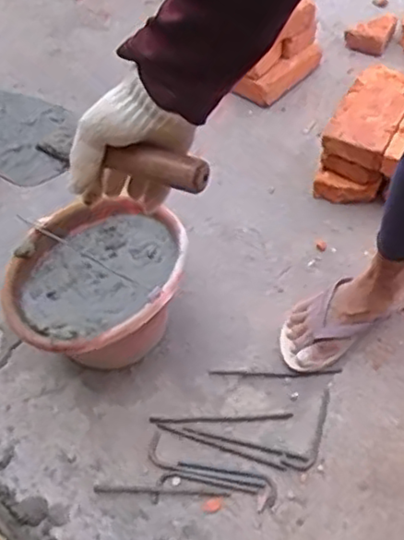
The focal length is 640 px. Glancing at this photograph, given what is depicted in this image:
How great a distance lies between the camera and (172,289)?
0.856 m

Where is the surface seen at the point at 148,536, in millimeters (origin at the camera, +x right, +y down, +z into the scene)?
(-62, 324, 837)

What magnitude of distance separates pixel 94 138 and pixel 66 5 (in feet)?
3.718

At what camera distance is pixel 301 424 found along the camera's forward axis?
0.895 metres

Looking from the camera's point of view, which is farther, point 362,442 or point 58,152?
point 362,442

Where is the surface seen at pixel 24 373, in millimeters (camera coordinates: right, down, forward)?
(-252, 144, 970)

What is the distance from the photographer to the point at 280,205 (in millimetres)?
1121

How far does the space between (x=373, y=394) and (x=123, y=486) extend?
0.362 m

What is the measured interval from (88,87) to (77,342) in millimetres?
714

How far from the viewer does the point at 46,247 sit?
0.919 meters

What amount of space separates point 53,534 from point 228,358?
31.4 centimetres

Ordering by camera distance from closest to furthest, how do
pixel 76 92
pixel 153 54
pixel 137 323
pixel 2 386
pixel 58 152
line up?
pixel 153 54, pixel 58 152, pixel 137 323, pixel 2 386, pixel 76 92

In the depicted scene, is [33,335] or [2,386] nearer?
[33,335]

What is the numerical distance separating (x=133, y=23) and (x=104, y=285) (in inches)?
34.21

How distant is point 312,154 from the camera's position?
118.6cm

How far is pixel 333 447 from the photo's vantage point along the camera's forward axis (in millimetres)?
878

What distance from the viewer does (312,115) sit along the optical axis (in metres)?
1.261

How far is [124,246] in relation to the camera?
36.78 inches

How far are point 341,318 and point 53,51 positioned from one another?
92.7cm

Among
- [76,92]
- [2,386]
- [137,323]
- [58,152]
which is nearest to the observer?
[58,152]

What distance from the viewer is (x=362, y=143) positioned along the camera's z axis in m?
1.006

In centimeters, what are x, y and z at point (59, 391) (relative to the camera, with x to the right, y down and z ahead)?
(-19.8, 16.8, 95.0)
